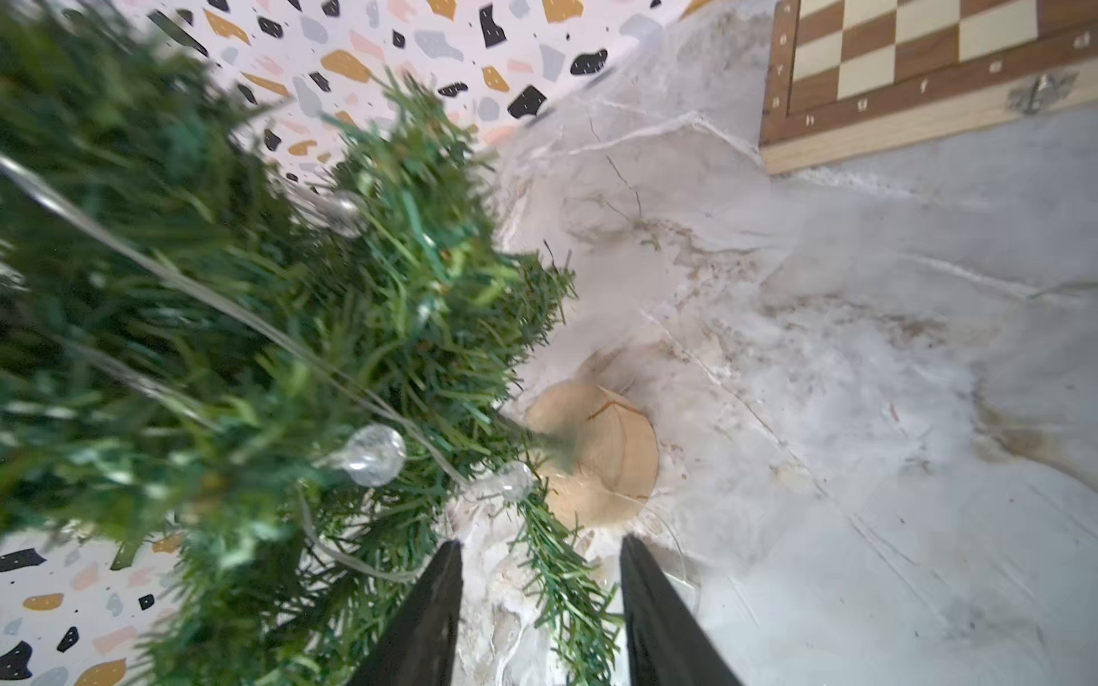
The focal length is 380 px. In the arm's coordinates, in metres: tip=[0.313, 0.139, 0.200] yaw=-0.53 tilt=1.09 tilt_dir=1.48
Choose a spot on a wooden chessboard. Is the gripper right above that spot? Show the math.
Wooden chessboard: at (886, 72)
Where the gripper would land: (747, 556)
Gap right in the picture ≈ 0.137 m
Gap up in the picture ≈ 0.233 m
Picture right, in the arm's axes = (cos(yaw), sin(yaw)) = (cos(-0.53), sin(-0.53)) = (0.863, -0.506)
Picture up, in the arm's axes = (-sin(yaw), cos(yaw)) = (0.506, 0.863)
Move = gap right × picture right + gap up × picture up = 0.137 × (0.863, -0.506) + 0.233 × (0.506, 0.863) = (0.236, 0.132) m
Goal = tip + move = (0.313, 0.139) + (0.236, 0.132) = (0.549, 0.271) m
Distance to move = √(0.236² + 0.132²) = 0.270 m
Lined up (within 0.02 m)? 0.270 ≥ 0.02, so no
